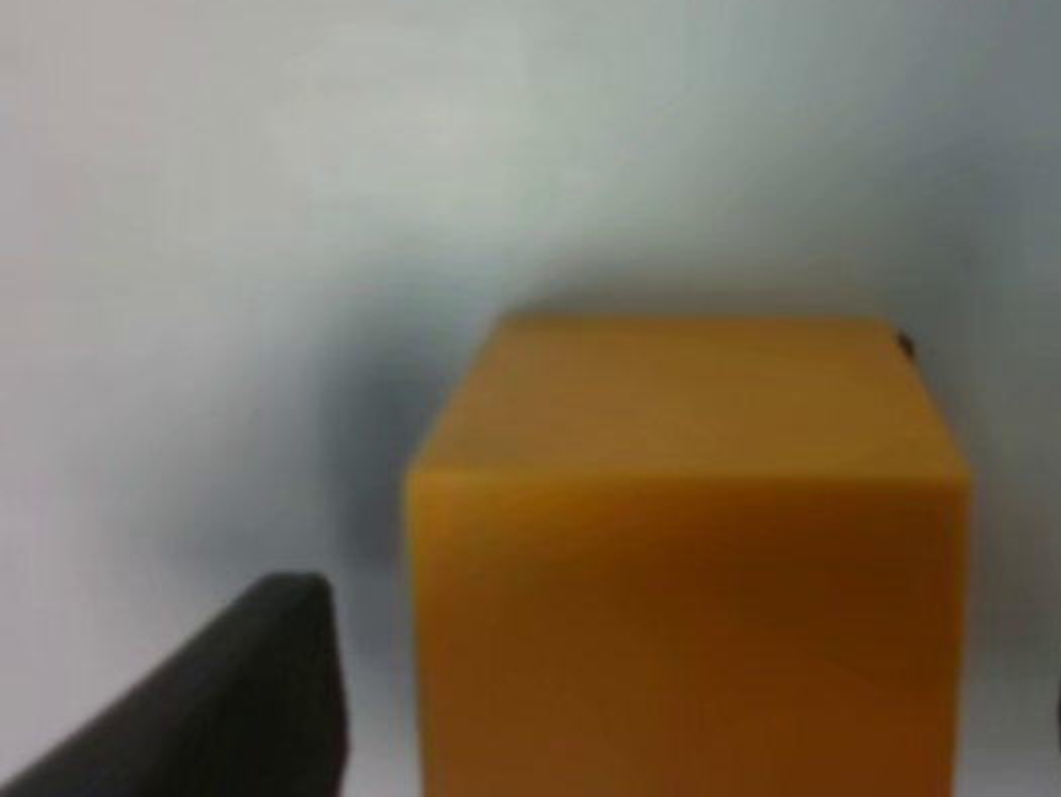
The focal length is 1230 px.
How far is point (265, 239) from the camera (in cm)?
12.7
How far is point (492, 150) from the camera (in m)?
0.12
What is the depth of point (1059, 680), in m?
0.14
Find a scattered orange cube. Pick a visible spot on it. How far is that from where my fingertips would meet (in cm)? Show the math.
Where the fingertips would meet: at (676, 620), depth ≈ 12.0 cm
Scattered orange cube: at (688, 535), depth ≈ 8.6 cm
Forward = object depth - fingertip depth = 8.6 - 12.0 = -3.4 cm
Right of the fingertips ≈ 0.0 cm
Down from the fingertips ≈ -1.4 cm
Distance = sqrt(forward^2 + right^2 + down^2) = sqrt((-3.4)^2 + 0.0^2 + (-1.4)^2) = 3.7 cm
